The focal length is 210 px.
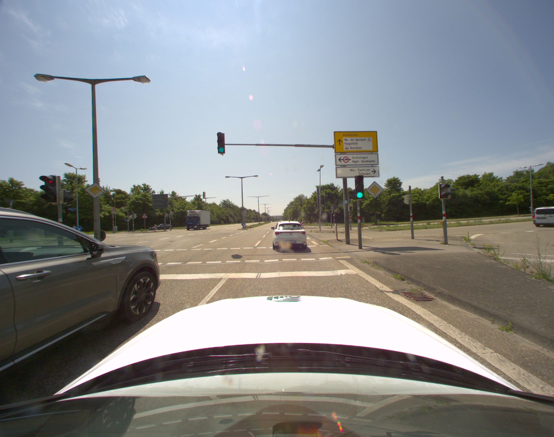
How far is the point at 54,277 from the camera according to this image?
79.7 inches

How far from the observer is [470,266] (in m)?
5.55

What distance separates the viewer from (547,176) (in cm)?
6079

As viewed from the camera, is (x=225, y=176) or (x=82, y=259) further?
(x=225, y=176)

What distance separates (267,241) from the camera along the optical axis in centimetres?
1457

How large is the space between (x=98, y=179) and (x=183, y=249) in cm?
5769

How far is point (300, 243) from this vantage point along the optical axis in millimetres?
9651

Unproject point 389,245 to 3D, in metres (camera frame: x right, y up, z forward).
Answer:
(5.67, -1.44, 10.78)

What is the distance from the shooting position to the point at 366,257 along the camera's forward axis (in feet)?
25.3

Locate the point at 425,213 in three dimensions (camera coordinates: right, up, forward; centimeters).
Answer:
(3634, 104, 5217)

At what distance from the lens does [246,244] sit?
501 inches

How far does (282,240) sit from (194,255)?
395 cm

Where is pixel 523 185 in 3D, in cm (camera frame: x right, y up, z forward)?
(6100, 801, 5214)

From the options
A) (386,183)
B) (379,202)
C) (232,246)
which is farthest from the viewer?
(386,183)

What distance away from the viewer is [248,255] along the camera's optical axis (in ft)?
29.3

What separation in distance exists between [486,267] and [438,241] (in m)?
7.76

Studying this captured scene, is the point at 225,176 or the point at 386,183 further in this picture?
the point at 386,183

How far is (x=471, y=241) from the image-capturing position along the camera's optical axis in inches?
466

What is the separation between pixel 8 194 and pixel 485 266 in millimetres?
61384

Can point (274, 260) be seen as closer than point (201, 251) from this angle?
Yes

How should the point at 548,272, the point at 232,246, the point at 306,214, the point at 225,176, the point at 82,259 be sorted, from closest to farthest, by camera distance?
1. the point at 82,259
2. the point at 548,272
3. the point at 232,246
4. the point at 225,176
5. the point at 306,214

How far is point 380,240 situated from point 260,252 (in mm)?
8110

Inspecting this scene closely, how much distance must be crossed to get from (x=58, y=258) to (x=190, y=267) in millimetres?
4634
